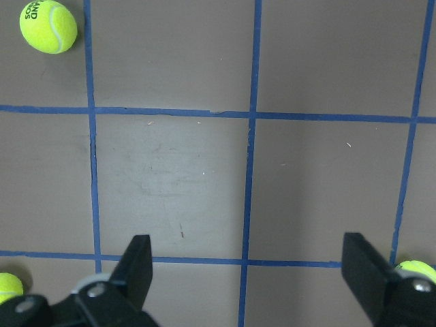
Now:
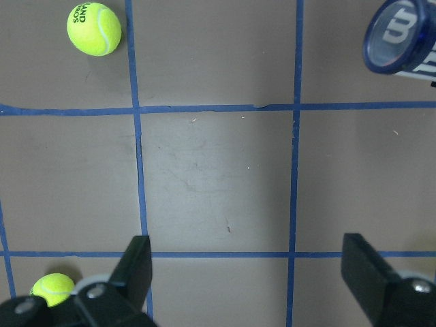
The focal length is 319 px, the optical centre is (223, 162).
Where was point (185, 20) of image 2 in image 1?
[143, 23]
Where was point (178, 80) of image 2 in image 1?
[134, 82]
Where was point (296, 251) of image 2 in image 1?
[249, 258]
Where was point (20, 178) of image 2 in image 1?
out of view
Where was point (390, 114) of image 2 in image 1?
[344, 126]
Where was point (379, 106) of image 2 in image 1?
[333, 118]
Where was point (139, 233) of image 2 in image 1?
[91, 235]
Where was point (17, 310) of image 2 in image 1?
on the gripper
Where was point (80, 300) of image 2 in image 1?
on the gripper
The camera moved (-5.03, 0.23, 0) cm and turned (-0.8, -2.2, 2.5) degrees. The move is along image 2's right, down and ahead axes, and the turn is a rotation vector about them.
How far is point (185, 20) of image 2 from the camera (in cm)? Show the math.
Same point in image 1: (143, 23)
Lens distortion: small
With the camera's turn undone = (143, 23) rotated by (0.8, 2.2, -2.5) degrees = (149, 22)
Shift in x = 149 - 185 = -36 px
Pixels from centre = 149 - 223 = -74 px
Depth = (focal length · move right - pixels from centre · move ahead) / shift = (319 · (-5.03) - (-74) · 0) / (-36) = (-1604.57 - 0) / (-36) = -1604.57 / (-36) = 44.6 cm
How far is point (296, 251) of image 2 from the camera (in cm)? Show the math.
Same point in image 1: (249, 258)
Lens distortion: small
With the camera's turn undone = (249, 258) rotated by (0.8, 2.2, -2.5) degrees = (265, 252)
Shift in x = 265 - 296 = -31 px
Pixels from centre = 265 - 223 = 42 px
Depth = (focal length · move right - pixels from centre · move ahead) / shift = (319 · (-5.03) - 42 · 0) / (-31) = (-1604.57 - 0) / (-31) = -1604.57 / (-31) = 51.8 cm
